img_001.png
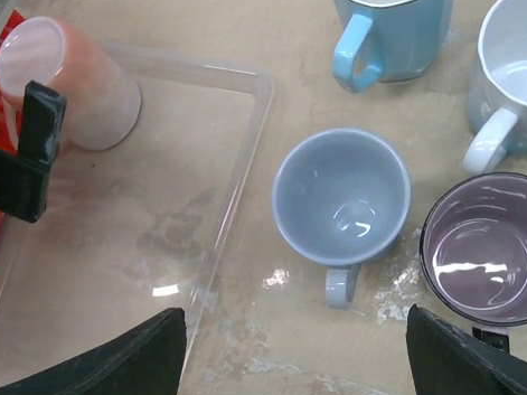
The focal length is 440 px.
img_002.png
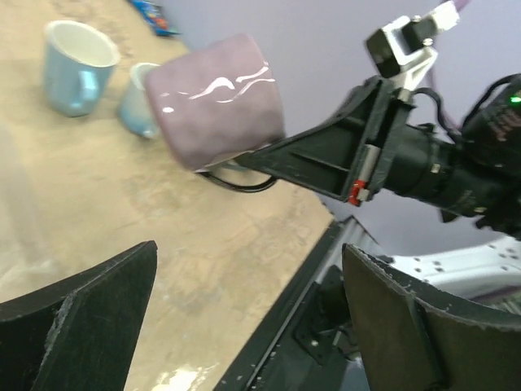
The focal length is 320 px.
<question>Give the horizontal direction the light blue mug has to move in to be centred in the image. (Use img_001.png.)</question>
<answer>Left.</answer>
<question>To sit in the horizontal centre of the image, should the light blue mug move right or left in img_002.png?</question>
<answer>Right.</answer>
